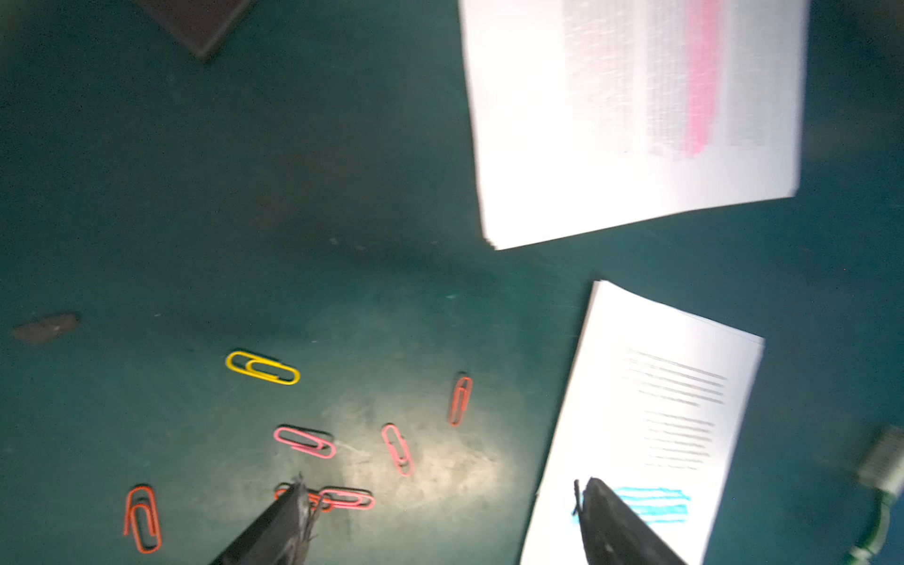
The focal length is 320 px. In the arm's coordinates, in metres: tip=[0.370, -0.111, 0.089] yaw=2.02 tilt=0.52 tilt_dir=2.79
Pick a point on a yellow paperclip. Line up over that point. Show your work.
Yellow paperclip: pixel (259, 359)
Going straight down, the gripper lands at: (391, 394)
Error right in the image ≈ -0.058 m
Error up in the image ≈ 0.024 m
Image right, in the arm's axes = (cos(yaw), sin(yaw)) = (cos(2.02), sin(2.02)) = (-0.434, 0.901)
Image up, in the arm's axes = (-sin(yaw), cos(yaw)) = (-0.901, -0.434)
Move = error right × image right + error up × image up = -0.058 × (-0.434, 0.901) + 0.024 × (-0.901, -0.434) = (0.004, -0.063) m
Goal = tip + move = (0.370, -0.111) + (0.004, -0.063) = (0.374, -0.174) m
Distance to move = √(0.004² + (-0.063)²) = 0.063 m
Lined up to begin with (within 0.02 m)? 0.063 ≥ 0.02, so no
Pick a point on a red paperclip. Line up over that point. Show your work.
Red paperclip: pixel (149, 507)
Going straight down, the gripper lands at: (391, 394)
Error right in the image ≈ -0.103 m
Error up in the image ≈ -0.031 m
Image right, in the arm's axes = (cos(yaw), sin(yaw)) = (cos(2.02), sin(2.02)) = (-0.434, 0.901)
Image up, in the arm's axes = (-sin(yaw), cos(yaw)) = (-0.901, -0.434)
Move = error right × image right + error up × image up = -0.103 × (-0.434, 0.901) + (-0.031) × (-0.901, -0.434) = (0.073, -0.079) m
Goal = tip + move = (0.370, -0.111) + (0.073, -0.079) = (0.443, -0.190) m
Distance to move = √(0.073² + (-0.079)²) = 0.108 m
Lined up to begin with (within 0.02 m)? 0.108 ≥ 0.02, so no
